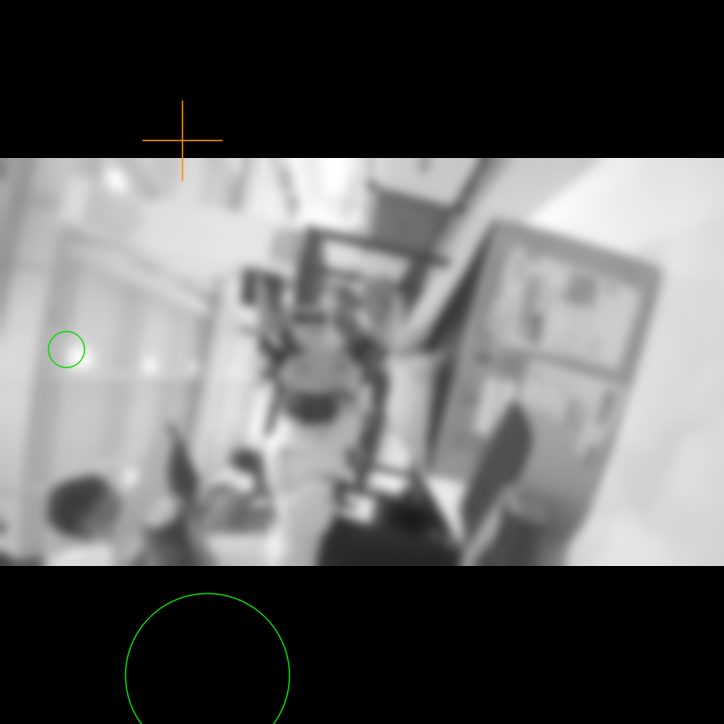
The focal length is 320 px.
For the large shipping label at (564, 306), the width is 82 millimeters.
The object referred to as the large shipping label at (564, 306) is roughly 133 millimeters long.
